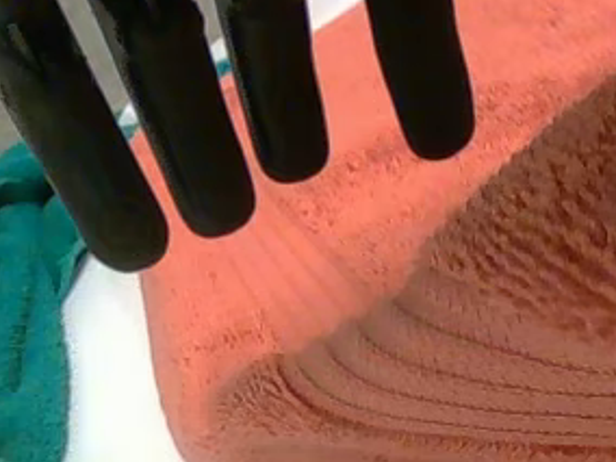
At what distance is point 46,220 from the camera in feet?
1.48

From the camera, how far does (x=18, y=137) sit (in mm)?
650

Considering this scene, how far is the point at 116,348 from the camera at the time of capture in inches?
12.63

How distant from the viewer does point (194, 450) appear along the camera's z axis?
0.22 metres

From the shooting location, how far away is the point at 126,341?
320mm

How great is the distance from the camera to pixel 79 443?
0.922 feet
